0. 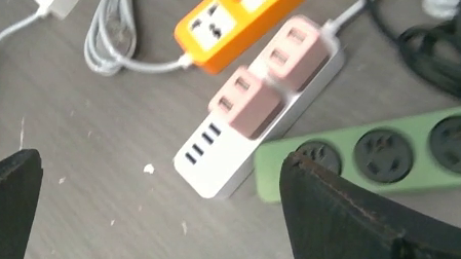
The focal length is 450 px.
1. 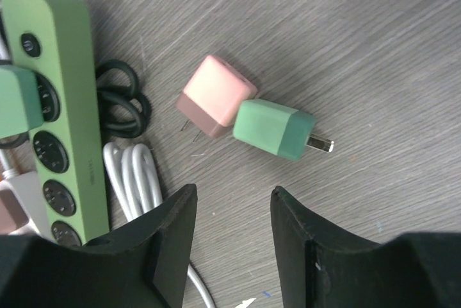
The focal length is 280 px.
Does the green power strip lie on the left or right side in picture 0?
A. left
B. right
B. right

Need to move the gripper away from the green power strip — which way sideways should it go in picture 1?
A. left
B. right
B. right

